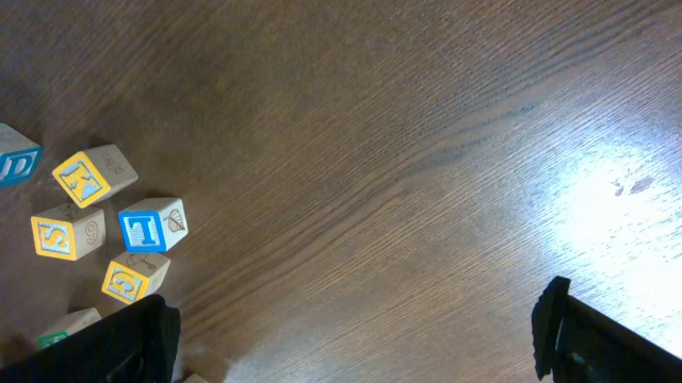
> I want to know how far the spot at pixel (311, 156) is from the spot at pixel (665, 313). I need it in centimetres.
28.6
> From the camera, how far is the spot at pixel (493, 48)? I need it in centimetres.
21.3
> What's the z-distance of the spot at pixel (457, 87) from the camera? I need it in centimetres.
22.1
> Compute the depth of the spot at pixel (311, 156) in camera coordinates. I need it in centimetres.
24.2
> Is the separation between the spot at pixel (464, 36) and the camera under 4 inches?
nope
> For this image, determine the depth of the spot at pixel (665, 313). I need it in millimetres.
255
